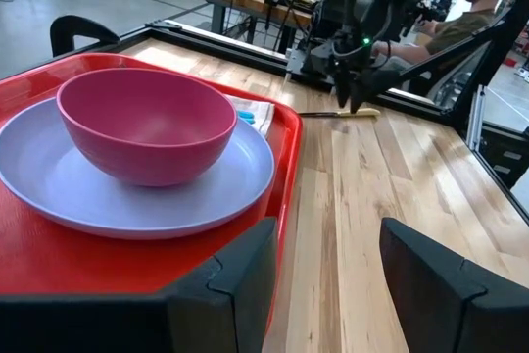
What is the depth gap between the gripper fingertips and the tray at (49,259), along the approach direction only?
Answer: around 4.0 in
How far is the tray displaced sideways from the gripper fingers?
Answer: 7.9 in to the left
